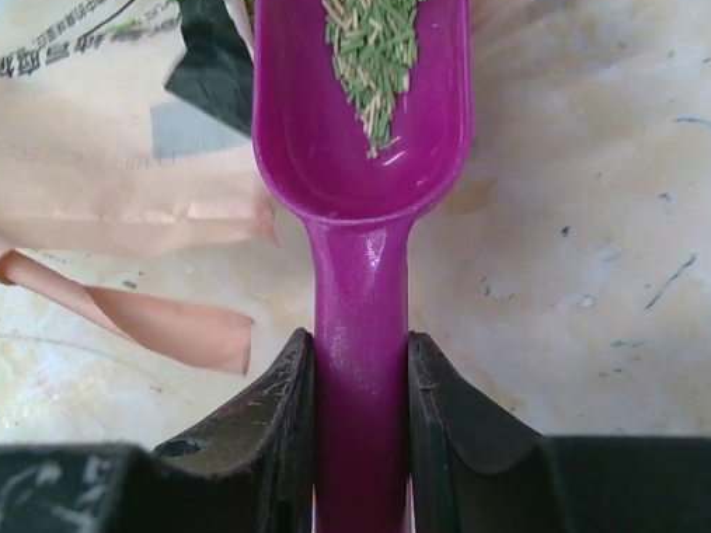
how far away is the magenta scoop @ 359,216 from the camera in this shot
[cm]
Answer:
13.0 cm or so.
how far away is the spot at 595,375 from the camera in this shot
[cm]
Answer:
18.4 cm or so.
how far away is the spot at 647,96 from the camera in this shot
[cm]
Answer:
18.6 cm or so.
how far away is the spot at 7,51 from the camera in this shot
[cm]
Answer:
21.2 cm or so.
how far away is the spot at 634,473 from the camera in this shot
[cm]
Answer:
3.2 cm or so.
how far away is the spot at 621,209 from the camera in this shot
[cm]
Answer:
18.6 cm or so.
